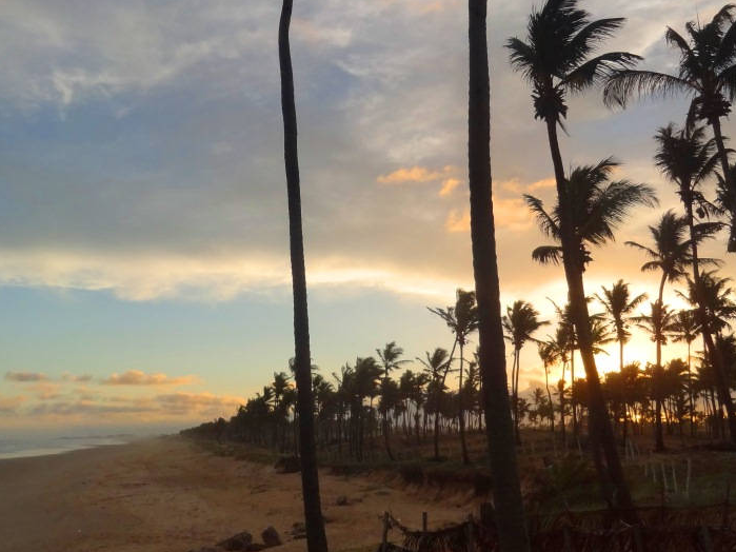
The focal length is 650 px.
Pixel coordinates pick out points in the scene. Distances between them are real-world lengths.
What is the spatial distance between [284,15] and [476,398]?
191ft

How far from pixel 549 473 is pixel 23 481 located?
131 ft

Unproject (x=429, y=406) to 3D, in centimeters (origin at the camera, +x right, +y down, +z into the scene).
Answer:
(667, 1431, 7419)

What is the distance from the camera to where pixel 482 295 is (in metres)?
7.06

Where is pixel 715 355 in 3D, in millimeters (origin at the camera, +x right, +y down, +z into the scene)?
(12736, 2870, 25016)

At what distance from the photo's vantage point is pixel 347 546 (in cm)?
2199

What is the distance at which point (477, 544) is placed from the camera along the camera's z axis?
12.1m

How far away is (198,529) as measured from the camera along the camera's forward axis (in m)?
28.0

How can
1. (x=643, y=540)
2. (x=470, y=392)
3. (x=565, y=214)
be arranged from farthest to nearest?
1. (x=470, y=392)
2. (x=565, y=214)
3. (x=643, y=540)

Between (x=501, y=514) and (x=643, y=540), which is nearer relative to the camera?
(x=501, y=514)

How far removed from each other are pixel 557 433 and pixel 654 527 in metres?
56.7

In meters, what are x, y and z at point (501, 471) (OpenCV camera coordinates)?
(1.33, 1.94, 6.77)

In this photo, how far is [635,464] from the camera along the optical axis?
108ft

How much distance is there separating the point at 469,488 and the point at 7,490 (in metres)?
30.9

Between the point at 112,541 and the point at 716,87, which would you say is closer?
the point at 716,87

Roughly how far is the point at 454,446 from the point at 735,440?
43.7 meters

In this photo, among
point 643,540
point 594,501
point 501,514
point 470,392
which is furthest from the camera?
point 470,392

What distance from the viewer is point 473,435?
74.7 meters

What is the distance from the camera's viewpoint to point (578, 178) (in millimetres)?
20691

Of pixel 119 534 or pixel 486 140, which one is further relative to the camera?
pixel 119 534

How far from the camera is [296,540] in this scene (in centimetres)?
2338

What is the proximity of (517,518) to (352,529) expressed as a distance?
2079 centimetres

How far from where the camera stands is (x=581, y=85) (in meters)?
18.7
